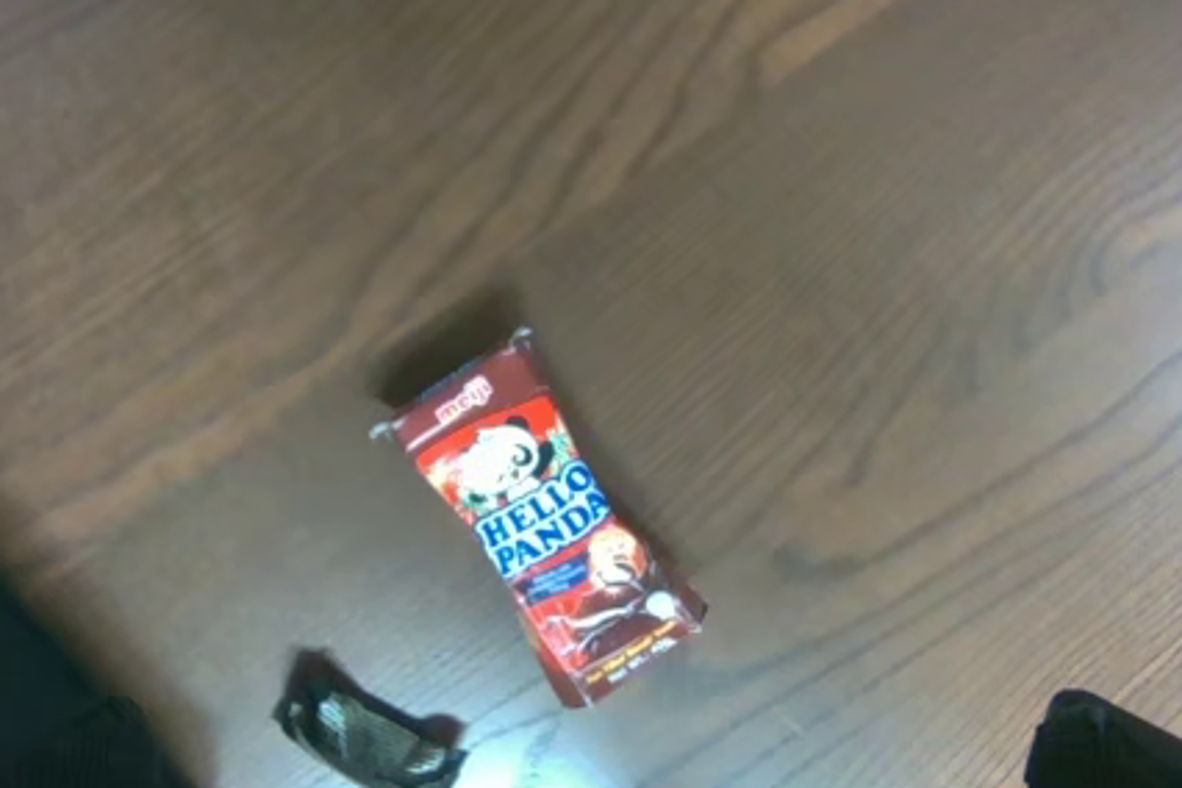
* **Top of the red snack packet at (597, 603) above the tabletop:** 5.3 cm
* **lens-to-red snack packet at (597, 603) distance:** 36.4 cm
